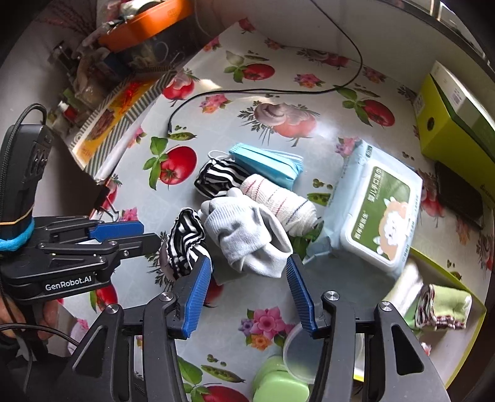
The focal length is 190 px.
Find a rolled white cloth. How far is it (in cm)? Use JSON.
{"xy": [278, 201], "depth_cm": 17.9}
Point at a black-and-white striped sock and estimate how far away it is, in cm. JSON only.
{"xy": [186, 241], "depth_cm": 17.3}
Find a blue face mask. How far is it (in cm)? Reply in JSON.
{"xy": [266, 161], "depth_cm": 20.2}
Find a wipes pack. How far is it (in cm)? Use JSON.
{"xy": [377, 216], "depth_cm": 13.4}
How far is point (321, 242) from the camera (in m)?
0.157
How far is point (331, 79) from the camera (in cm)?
28.0
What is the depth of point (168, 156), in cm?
28.0
